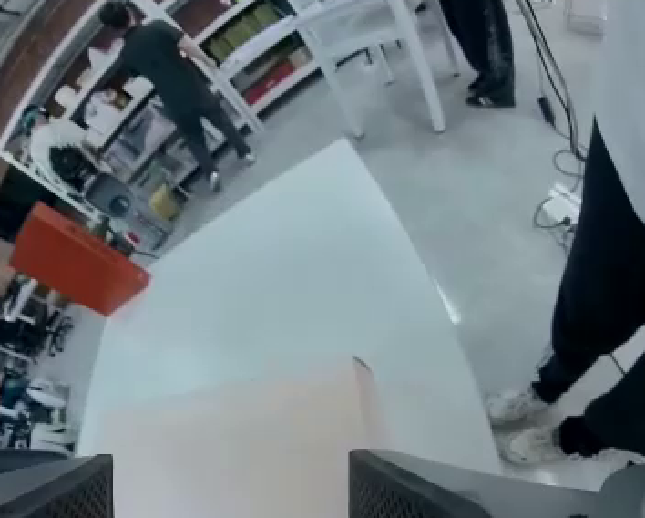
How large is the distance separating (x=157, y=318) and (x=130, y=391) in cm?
13.6

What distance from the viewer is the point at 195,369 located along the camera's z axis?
310mm

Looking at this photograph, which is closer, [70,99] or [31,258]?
[31,258]

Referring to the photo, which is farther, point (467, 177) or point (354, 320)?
point (467, 177)

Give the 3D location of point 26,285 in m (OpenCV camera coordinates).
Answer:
(-4.154, 0.144, 2.487)

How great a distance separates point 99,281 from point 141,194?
2.618 meters

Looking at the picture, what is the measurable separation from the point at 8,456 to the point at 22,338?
3386mm

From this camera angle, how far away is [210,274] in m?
0.399

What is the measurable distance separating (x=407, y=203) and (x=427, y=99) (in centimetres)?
57.0

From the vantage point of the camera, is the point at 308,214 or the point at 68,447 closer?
the point at 308,214

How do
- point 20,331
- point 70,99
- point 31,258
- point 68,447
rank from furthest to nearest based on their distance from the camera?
point 20,331 > point 70,99 > point 68,447 > point 31,258

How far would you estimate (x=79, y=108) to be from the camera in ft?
6.255

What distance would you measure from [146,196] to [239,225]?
9.059 feet

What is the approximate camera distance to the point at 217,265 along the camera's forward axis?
40.1cm

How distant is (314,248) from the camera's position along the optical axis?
334mm

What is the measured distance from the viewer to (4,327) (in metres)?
2.062

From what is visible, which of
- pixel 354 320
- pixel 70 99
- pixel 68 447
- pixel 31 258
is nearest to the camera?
pixel 354 320

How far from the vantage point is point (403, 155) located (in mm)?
1618

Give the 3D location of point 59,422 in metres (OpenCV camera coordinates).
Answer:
(-2.344, 1.446, 1.451)

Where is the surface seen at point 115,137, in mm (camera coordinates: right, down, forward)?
(-1850, -1291, 2135)

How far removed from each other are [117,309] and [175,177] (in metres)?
2.596

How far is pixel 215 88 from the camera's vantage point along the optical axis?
242.4cm

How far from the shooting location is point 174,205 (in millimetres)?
2596
